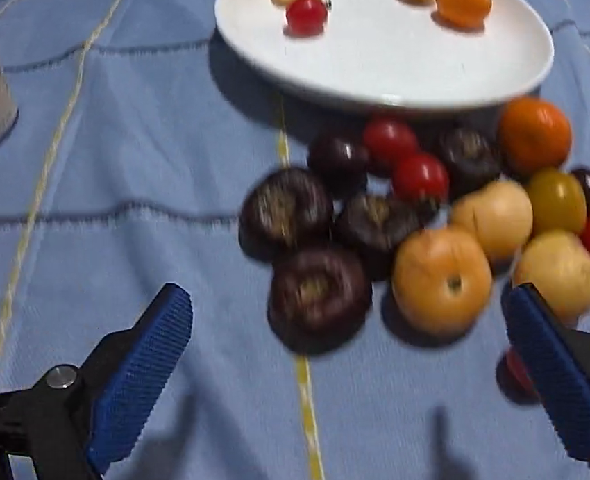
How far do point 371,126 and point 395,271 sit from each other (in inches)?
3.45

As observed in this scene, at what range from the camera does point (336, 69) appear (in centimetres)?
26.6

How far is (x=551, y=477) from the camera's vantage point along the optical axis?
0.133 meters

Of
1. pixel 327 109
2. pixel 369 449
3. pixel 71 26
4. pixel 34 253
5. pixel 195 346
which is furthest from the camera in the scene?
pixel 71 26

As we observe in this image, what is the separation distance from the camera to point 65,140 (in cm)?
24.7

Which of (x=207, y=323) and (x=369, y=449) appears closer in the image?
(x=369, y=449)

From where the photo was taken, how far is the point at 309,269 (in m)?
0.173

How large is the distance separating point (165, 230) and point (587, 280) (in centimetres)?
19.3

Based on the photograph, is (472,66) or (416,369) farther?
(472,66)

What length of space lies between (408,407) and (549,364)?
87mm

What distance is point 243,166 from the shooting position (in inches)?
9.09

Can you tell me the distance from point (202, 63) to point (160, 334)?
0.241 m

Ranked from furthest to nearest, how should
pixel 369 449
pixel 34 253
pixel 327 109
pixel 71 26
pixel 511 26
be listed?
pixel 71 26
pixel 511 26
pixel 327 109
pixel 34 253
pixel 369 449

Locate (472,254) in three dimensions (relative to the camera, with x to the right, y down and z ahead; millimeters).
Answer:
(70, 7, 161)

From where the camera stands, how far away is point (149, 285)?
19.0cm

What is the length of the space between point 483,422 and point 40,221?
24.2 centimetres

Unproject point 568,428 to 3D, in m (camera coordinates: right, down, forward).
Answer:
(0.054, 0.042, 0.069)

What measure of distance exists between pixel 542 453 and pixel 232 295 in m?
0.151

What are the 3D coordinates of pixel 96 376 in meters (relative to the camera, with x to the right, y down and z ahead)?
(-0.042, 0.030, 0.081)

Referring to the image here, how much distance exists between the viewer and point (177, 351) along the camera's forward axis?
4.37 inches

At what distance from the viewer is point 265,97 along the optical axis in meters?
0.263

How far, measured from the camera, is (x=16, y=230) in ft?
0.689

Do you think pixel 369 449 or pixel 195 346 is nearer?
pixel 369 449
